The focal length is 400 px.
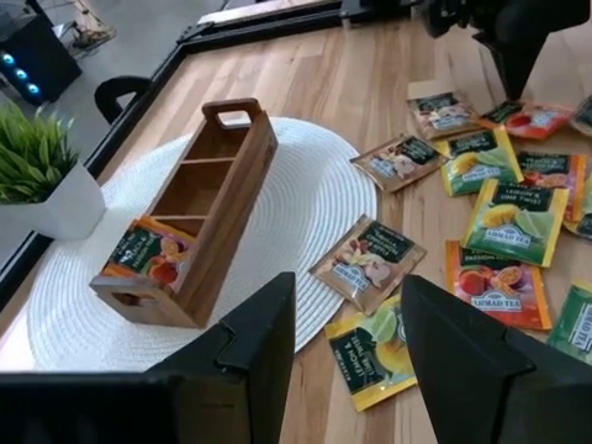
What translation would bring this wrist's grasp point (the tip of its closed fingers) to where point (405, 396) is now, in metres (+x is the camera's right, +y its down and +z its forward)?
(0.055, 0.095, 0.148)

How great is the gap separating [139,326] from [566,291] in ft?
1.126

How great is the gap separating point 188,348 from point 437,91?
47.3cm

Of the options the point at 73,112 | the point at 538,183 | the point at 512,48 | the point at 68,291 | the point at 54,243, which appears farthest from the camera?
the point at 73,112

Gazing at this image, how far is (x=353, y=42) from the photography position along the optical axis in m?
0.610

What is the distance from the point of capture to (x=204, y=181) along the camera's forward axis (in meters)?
0.433

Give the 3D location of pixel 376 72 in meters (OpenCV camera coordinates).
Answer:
(0.109, -0.202, 0.533)

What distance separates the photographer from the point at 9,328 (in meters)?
0.411

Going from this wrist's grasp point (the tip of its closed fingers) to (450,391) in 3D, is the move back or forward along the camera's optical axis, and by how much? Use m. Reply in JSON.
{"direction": "back", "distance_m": 0.033}

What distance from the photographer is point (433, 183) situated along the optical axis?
0.371m

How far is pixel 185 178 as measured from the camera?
0.428m

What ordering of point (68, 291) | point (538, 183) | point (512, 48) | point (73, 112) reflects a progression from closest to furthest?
point (538, 183)
point (512, 48)
point (68, 291)
point (73, 112)

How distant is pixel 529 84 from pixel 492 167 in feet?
0.489

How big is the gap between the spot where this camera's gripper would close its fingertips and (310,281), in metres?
0.229

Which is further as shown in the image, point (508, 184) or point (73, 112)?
point (73, 112)

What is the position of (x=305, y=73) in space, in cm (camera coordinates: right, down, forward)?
(1.4, -21.8, 58.7)

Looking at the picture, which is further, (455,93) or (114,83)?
(114,83)

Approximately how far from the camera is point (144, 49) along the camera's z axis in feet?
11.179

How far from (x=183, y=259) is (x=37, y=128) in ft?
0.674

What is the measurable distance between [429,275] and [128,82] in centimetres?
57.1

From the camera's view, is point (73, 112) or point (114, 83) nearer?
point (114, 83)

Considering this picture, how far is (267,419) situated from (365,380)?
214mm

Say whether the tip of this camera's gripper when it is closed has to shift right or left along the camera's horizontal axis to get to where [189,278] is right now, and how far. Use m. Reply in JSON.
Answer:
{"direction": "left", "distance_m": 0.101}

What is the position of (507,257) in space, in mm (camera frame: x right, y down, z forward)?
(160, 27, 291)

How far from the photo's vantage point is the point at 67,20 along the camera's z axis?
402.7cm

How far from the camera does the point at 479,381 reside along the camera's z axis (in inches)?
2.57

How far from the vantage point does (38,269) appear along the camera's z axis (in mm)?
454
